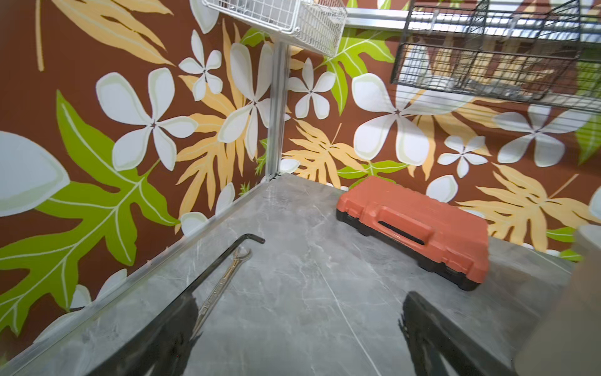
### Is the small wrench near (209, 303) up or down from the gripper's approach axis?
down

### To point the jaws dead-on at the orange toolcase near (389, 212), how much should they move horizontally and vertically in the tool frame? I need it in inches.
right by 7.2 in and down by 5.9 in

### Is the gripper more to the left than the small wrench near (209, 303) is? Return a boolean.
false

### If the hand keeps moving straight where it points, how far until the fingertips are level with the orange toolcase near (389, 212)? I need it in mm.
295 mm

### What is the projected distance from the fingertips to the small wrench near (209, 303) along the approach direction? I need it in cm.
11.8 cm

